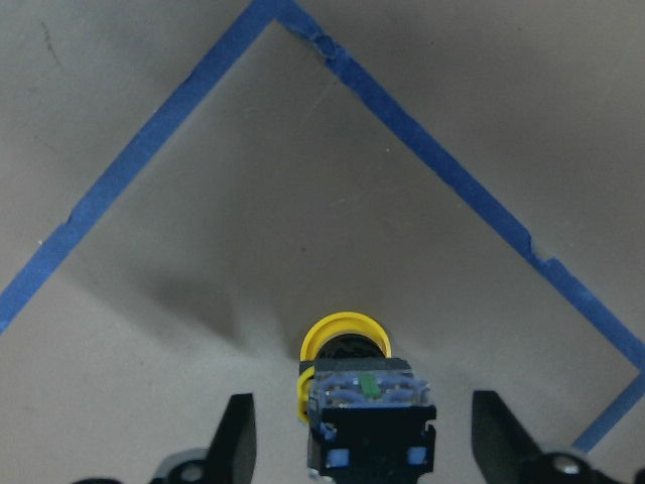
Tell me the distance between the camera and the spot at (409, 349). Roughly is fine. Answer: The spot at (409, 349) sits about 0.21 m away.
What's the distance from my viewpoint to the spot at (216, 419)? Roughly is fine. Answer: 0.21 m from the camera.
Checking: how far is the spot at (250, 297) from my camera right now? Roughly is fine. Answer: 0.20 m, roughly.
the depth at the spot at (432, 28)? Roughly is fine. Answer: The depth is 0.19 m.
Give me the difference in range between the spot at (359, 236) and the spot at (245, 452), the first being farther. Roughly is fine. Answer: Something like 0.08 m.
